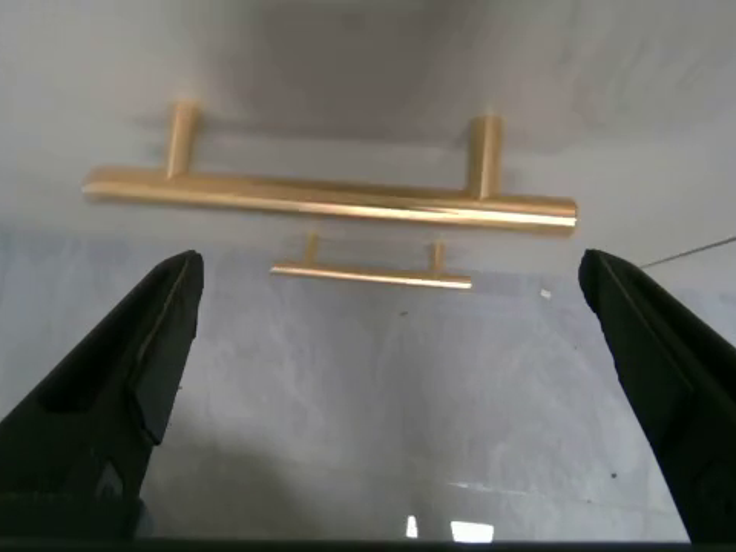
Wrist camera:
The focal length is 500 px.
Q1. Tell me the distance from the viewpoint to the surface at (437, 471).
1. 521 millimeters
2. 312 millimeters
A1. 1

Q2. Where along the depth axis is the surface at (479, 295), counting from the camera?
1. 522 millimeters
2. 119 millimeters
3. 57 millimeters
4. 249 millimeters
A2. 1

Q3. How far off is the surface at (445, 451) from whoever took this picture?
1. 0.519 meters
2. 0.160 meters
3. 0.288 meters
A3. 1

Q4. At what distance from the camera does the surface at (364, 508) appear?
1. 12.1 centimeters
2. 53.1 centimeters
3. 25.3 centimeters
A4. 2

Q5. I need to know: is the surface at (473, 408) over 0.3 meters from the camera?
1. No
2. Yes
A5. 2

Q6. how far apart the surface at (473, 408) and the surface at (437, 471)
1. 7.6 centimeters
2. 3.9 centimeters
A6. 1

